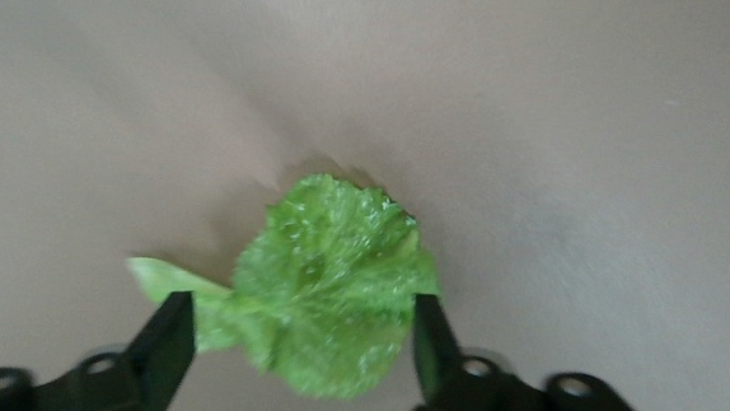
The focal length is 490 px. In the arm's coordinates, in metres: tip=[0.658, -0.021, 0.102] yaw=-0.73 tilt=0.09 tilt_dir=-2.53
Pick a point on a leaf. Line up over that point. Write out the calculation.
Leaf: pixel (327, 302)
Where the gripper would land: (317, 231)
Offset right in the picture ~ 0.004 m
Offset up in the picture ~ -0.042 m
Picture right, in the arm's axes = (cos(yaw), sin(yaw)) = (cos(-0.73), sin(-0.73)) = (0.745, -0.667)
Picture up, in the arm's axes = (-sin(yaw), cos(yaw)) = (0.667, 0.745)
Move = offset right * picture right + offset up * picture up = 0.004 * (0.745, -0.667) + (-0.042) * (0.667, 0.745) = (-0.025, -0.034) m
Goal = tip + move = (0.658, -0.021) + (-0.025, -0.034) = (0.633, -0.055) m
Length of the move = sqrt((-0.025)**2 + (-0.034)**2) = 0.042 m
Lined up to begin with (within 0.02 m)? 0.042 >= 0.02, so no
